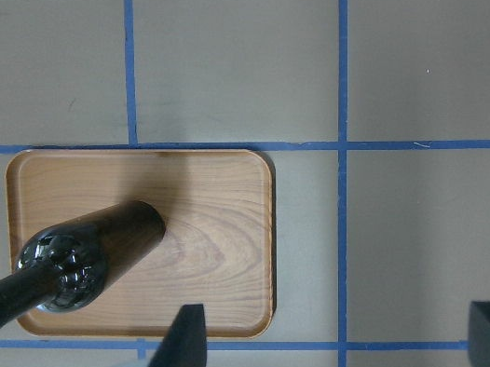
Input: what's the side-to-side gap from the fingers to the bottle at (84, 254)
Use metres.
Output: Left: 0.190 m.
Input: which way to nudge the arm for the tray at (224, 203), left or right
Output: Left.
Input: Depth to the bottle at (84, 254), please. Use metres.
Output: 0.352 m.
Input: Would the hand remain short of the tray at (224, 203) following a 0.2 m forward move along its axis?
Output: Yes.
